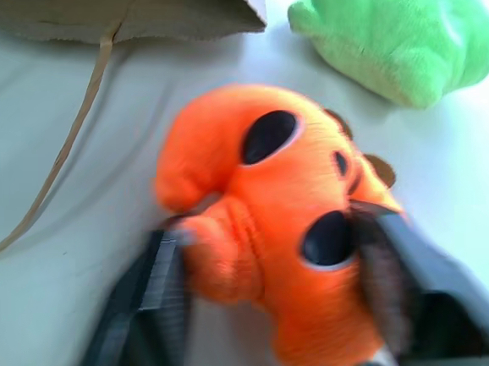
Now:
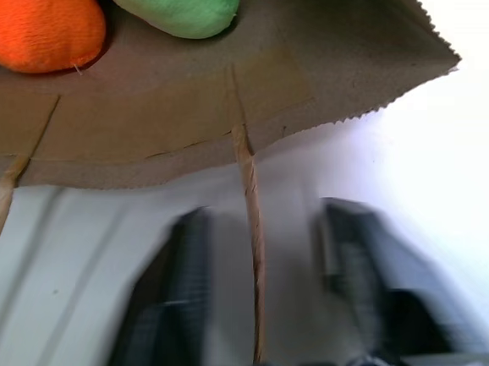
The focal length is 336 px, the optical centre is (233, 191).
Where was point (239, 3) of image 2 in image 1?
out of view
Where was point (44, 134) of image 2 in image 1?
out of view
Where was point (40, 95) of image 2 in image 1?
out of view
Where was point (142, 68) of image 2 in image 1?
out of view
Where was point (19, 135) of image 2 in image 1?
out of view
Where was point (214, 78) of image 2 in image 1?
out of view
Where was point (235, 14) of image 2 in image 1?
out of view
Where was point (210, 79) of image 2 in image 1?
out of view
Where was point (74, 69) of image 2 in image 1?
out of view
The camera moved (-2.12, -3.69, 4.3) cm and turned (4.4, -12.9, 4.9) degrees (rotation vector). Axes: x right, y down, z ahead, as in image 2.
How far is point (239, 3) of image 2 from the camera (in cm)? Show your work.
Same point in image 1: out of view, so can't triangulate
Depth by eye ≈ 13.4 cm
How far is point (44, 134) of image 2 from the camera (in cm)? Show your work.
Same point in image 1: out of view, so can't triangulate
Depth by eye ≈ 12.6 cm
